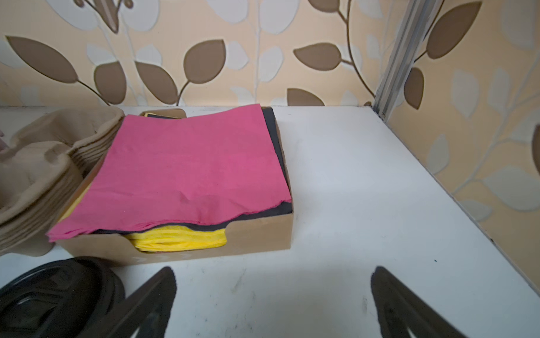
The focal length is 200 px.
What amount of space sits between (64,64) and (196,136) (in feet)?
1.348

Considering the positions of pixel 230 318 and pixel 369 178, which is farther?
pixel 369 178

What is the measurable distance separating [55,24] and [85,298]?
50.5 cm

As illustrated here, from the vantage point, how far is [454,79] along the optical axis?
33.2 centimetres

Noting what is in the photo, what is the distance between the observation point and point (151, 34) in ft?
1.318

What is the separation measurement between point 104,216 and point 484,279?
362 mm

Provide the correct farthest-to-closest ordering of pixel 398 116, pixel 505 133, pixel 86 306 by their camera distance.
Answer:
1. pixel 398 116
2. pixel 505 133
3. pixel 86 306

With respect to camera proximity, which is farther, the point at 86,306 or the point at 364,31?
the point at 364,31

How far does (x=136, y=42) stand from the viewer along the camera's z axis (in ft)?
1.343

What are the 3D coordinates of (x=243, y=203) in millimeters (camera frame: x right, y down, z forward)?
(-25, 32, 194)

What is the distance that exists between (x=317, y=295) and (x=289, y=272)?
0.101 feet

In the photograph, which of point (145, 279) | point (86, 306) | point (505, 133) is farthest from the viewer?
point (505, 133)

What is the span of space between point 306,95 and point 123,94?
439 millimetres

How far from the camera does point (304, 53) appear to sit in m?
0.432

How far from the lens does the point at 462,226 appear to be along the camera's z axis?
23.6 cm

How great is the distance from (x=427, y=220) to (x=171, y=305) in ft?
0.930

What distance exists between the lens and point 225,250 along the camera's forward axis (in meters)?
0.201

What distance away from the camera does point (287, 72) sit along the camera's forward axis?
45.5 cm

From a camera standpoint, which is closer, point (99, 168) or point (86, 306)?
point (86, 306)

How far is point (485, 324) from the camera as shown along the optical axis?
6.61 inches

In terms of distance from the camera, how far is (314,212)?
0.816 feet

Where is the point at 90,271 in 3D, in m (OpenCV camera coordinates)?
(-0.148, 0.079, 0.168)

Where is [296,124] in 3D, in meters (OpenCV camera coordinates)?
(0.057, -0.086, 0.405)
